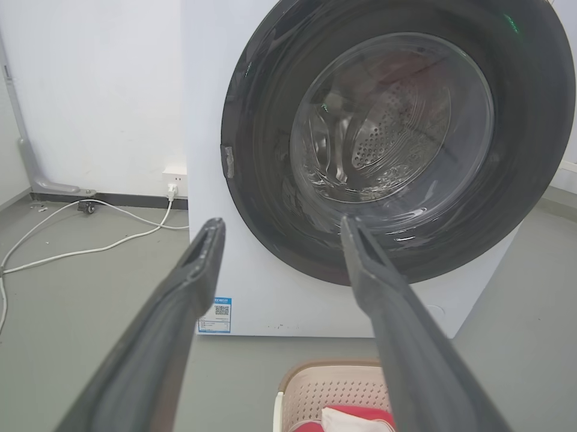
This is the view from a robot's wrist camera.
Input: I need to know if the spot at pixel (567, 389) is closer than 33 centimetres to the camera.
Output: no
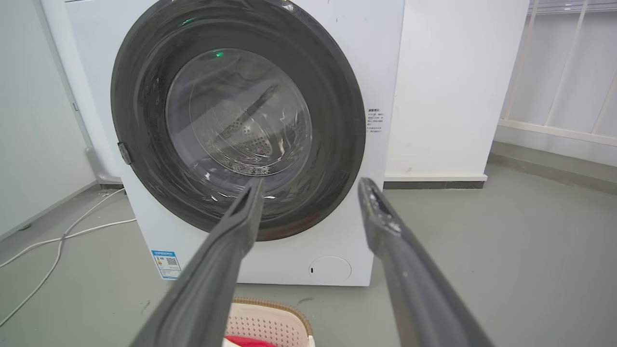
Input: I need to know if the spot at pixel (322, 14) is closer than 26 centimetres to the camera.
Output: no
